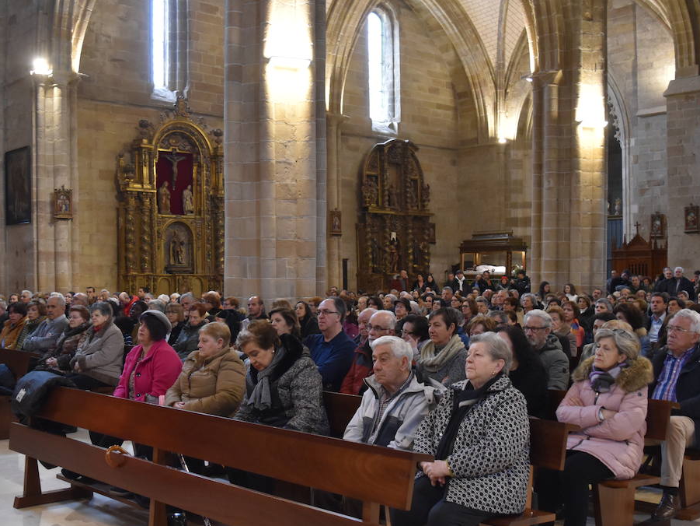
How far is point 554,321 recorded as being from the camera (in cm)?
697

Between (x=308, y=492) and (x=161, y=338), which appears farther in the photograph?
(x=161, y=338)

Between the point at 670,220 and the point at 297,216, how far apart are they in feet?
35.1

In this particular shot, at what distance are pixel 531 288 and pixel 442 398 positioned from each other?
12682 mm

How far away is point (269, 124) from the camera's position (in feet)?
32.3

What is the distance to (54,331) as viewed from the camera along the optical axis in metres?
7.74

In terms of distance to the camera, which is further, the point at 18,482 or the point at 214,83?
the point at 214,83

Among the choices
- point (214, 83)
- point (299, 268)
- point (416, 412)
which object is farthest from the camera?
point (214, 83)

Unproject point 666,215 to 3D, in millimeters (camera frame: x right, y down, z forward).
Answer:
(8110, -1215, 22040)

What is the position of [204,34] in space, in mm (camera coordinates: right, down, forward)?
(-3476, -5439, 20303)

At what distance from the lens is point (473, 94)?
1001 inches

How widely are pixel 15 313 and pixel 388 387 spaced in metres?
6.04

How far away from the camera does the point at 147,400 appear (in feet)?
18.1

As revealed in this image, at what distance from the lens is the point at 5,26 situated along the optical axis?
18085 millimetres

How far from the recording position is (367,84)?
23579 millimetres

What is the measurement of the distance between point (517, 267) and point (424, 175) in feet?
21.8

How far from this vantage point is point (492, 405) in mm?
3738

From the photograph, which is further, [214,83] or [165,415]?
[214,83]

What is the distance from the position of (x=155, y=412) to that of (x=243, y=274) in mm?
5542

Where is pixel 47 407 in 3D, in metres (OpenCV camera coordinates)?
(-1.95, 0.93, 5.34)

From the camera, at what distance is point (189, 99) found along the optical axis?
20.0m

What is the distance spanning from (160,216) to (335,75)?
559 cm

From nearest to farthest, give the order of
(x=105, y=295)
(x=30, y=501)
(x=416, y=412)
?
(x=416, y=412) < (x=30, y=501) < (x=105, y=295)
